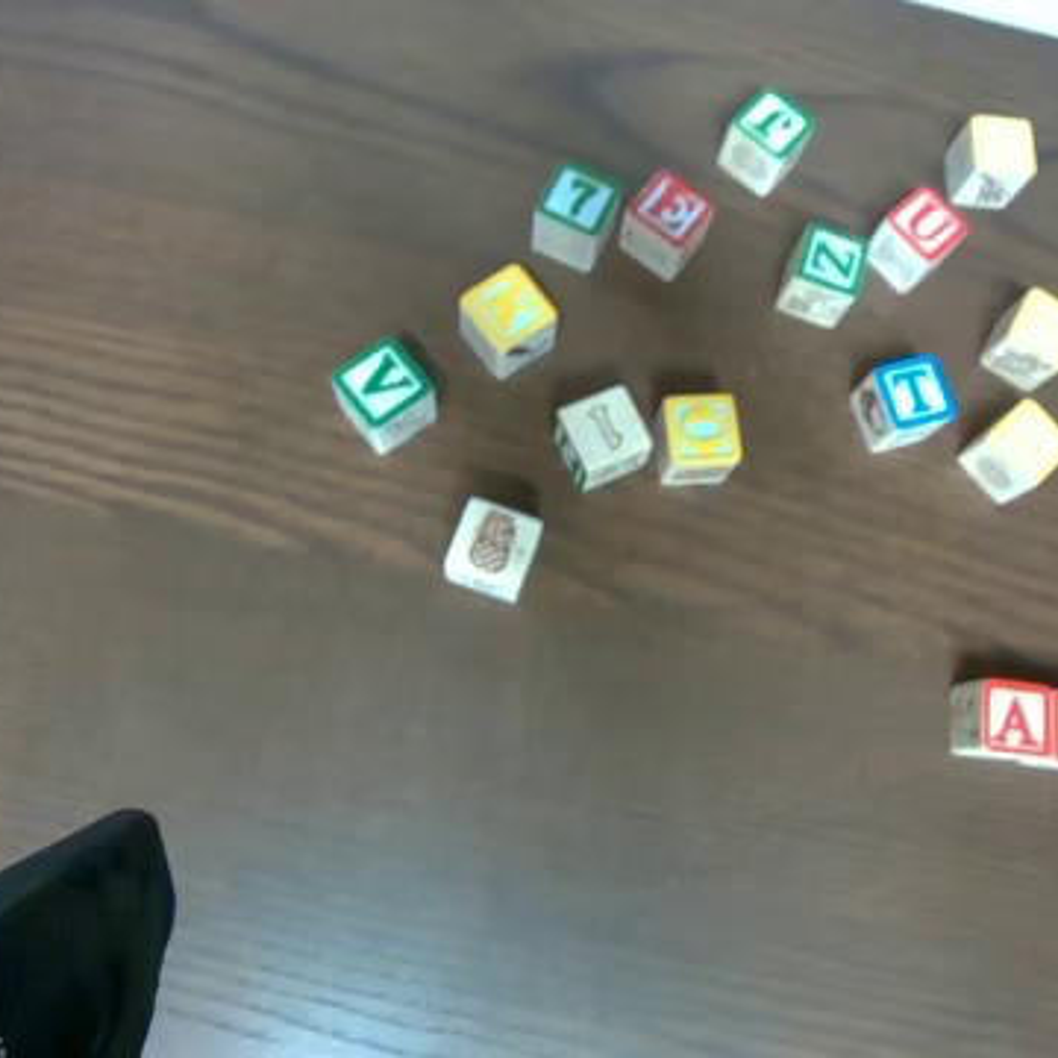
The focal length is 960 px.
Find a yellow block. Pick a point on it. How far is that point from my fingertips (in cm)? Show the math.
Where the fingertips would meet: at (611, 867), depth ≈ 9.5 cm
Yellow block: at (506, 307), depth ≈ 39.5 cm
Ahead = object depth - fingertip depth = 39.5 - 9.5 = 30.0 cm
Right of the fingertips ≈ -4.6 cm
Down from the fingertips ≈ -12.6 cm
Distance = √(ahead² + right² + down²) = √(30.0² + (-4.6)² + (-12.6)²) = 32.9 cm
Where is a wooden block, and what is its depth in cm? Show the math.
Pixel: (768, 133)
Opposite edges: (739, 180), (791, 102)
Size in pixels = √((791 - 739)² + (180 - 102)²) = 94 px
True size ≈ 4.1 cm
Distance from the camera = focal length · true size / size in pixels = 960 · 4.1 / 94 = 41.9 cm
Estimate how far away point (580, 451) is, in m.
0.385
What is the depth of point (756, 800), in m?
0.389
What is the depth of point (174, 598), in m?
0.378
